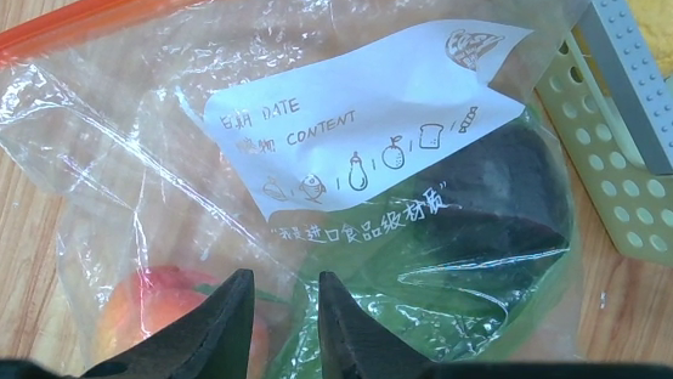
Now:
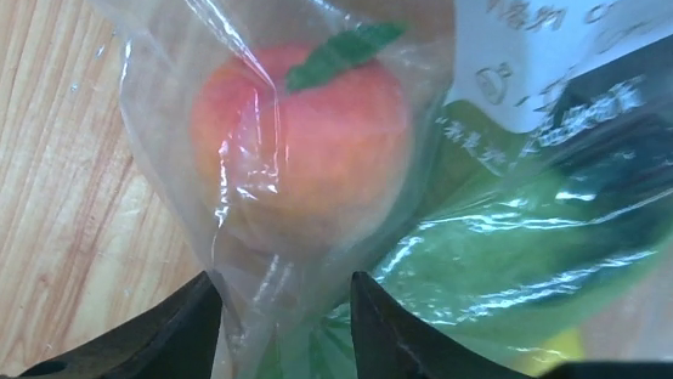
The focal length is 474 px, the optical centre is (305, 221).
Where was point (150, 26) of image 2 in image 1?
[69, 153]
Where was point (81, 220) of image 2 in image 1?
[25, 306]
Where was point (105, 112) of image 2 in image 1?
[39, 221]
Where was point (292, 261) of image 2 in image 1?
hidden
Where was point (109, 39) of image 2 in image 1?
[40, 167]
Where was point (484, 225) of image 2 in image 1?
hidden
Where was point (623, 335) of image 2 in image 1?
out of view
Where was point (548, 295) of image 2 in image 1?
hidden
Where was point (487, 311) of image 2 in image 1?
hidden
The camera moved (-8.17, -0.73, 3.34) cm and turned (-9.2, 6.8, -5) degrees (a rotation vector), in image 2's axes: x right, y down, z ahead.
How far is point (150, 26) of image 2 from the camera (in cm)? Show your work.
In image 1: (69, 153)
Lens distortion: small
Without the rotation = (69, 153) rotated by (9.2, -6.8, 5) degrees = (-7, 39)
Shift in x = -7 - 150 = -157 px
Pixels from centre = -7 - 305 = -312 px
Depth = (focal length * move right - pixels from centre * move ahead) / shift = (474 * (-8.17) - (-312) * 3.34) / (-157) = (-3872.58 - (-1042.08)) / (-157) = -2830.5 / (-157) = 18.0 cm
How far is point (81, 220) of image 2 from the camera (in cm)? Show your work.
In image 1: (25, 306)
Lens distortion: small
Without the rotation = (25, 306) rotated by (9.2, -6.8, 5) degrees = (-56, 204)
Shift in x = -56 - 81 = -137 px
Pixels from centre = -56 - 305 = -361 px
Depth = (focal length * move right - pixels from centre * move ahead) / shift = (474 * (-8.17) - (-361) * 3.34) / (-137) = (-3872.58 - (-1205.74)) / (-137) = -2666.84 / (-137) = 19.5 cm
